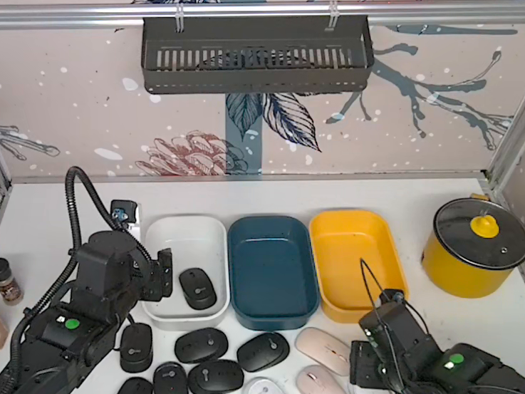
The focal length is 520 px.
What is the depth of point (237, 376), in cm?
90.5
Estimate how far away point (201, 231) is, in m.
1.065
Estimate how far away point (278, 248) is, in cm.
109.5
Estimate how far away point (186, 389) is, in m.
0.888
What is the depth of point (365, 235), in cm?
110.2
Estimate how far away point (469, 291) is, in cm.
102.1
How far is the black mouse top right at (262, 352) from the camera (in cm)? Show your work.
Endpoints: (236, 361), (289, 343)
Actual size ≈ 10.1 cm
Size in the image = √((289 − 236)² + (361 − 343)²) = 56 px
Depth = focal length × actual size ÷ size in the image = 520 × 10.1 ÷ 56 = 93.8 cm
